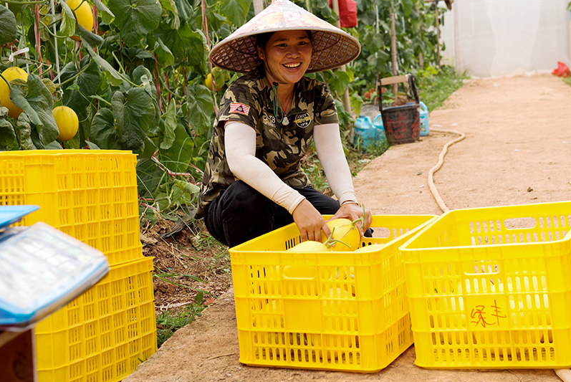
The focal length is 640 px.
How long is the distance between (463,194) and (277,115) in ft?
6.84

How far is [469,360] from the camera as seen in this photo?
1675 millimetres

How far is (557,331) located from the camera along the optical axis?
5.22 ft

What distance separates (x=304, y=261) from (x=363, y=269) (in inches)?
6.1

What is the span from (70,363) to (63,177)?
502 millimetres

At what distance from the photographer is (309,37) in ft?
7.66

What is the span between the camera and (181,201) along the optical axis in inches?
133

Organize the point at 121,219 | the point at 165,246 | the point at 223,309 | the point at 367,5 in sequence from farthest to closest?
the point at 367,5 > the point at 165,246 > the point at 223,309 > the point at 121,219

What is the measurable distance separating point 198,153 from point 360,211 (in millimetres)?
1846

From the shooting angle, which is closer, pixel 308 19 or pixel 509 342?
pixel 509 342

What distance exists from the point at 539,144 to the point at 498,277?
4.61 meters

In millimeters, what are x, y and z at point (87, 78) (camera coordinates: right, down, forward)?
(-848, -483, 2746)

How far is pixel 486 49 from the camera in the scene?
1918 cm

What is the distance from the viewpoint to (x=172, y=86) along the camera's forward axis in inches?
154

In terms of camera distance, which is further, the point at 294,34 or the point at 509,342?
the point at 294,34

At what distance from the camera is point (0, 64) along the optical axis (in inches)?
95.0

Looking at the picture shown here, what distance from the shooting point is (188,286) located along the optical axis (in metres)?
2.72

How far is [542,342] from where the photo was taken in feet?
5.42

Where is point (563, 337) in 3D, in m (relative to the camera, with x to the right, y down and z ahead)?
(0.68, 0.36, 1.58)

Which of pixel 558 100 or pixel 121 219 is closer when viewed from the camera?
pixel 121 219

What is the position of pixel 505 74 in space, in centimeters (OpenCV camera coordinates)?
(657, -347, 1907)

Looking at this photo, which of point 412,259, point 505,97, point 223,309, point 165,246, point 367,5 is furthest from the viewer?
point 505,97

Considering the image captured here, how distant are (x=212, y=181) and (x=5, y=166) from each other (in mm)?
803
